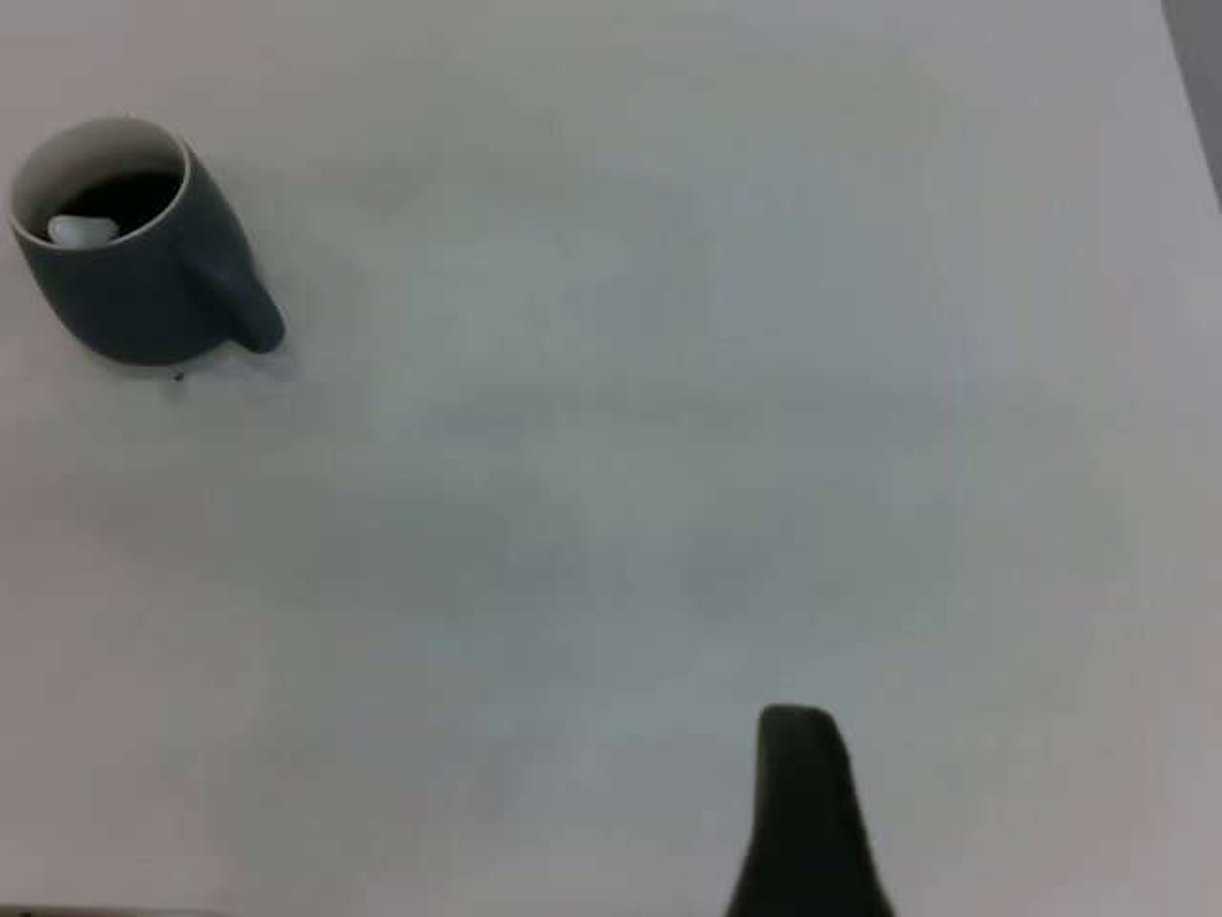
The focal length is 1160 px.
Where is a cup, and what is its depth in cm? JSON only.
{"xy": [144, 287], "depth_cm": 51.1}
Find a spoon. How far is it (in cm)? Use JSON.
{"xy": [79, 234], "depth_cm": 51.2}
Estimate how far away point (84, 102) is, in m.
0.634
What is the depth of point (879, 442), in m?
0.535
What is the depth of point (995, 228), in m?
0.596
